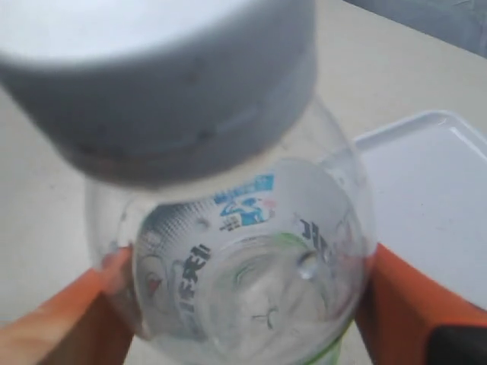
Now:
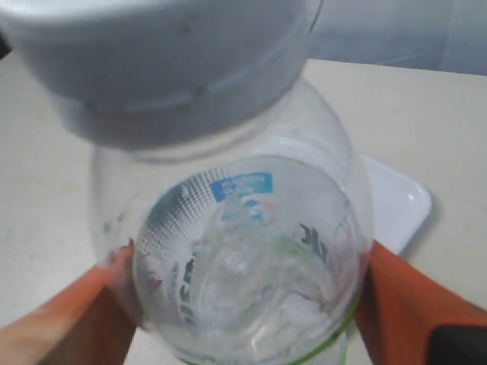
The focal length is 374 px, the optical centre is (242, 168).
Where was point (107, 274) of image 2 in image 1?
on the gripper
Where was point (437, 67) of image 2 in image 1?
out of view
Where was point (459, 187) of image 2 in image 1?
out of view
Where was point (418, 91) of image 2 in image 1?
out of view
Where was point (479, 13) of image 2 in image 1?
out of view
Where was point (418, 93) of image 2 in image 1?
out of view
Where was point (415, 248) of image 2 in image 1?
out of view
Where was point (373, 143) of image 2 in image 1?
out of view
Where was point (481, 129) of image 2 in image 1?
out of view
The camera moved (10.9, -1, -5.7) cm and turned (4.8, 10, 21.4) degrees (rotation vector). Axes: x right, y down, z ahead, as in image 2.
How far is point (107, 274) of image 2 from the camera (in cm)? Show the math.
Match in image 1: it moves with the camera, so can't triangulate
Depth ≈ 9.5 cm
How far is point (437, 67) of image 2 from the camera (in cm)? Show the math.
Match in image 1: out of view, so can't triangulate
Depth ≈ 58.3 cm
